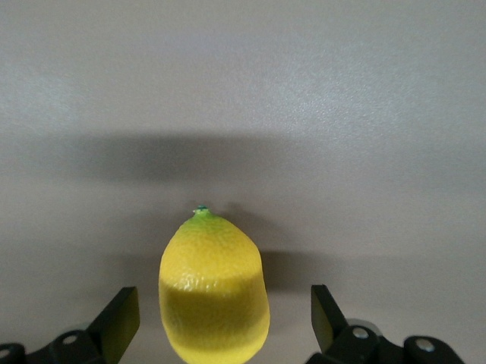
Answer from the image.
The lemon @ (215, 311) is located 2.0 cm from the end effector's fingertips.
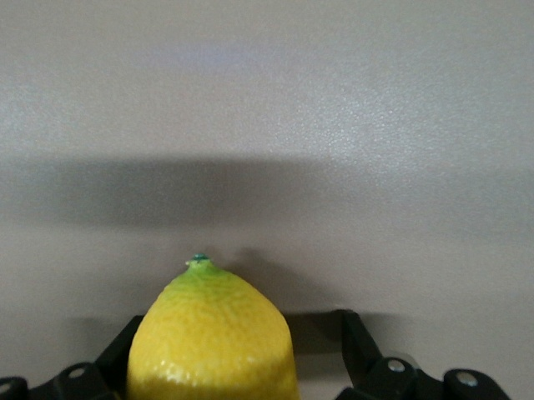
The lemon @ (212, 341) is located 6.4 cm from the end effector's fingertips.
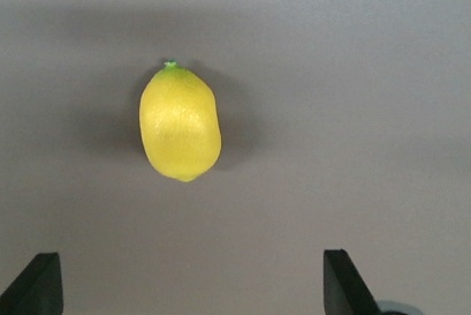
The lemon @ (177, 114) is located 16.5 cm from the end effector's fingertips.
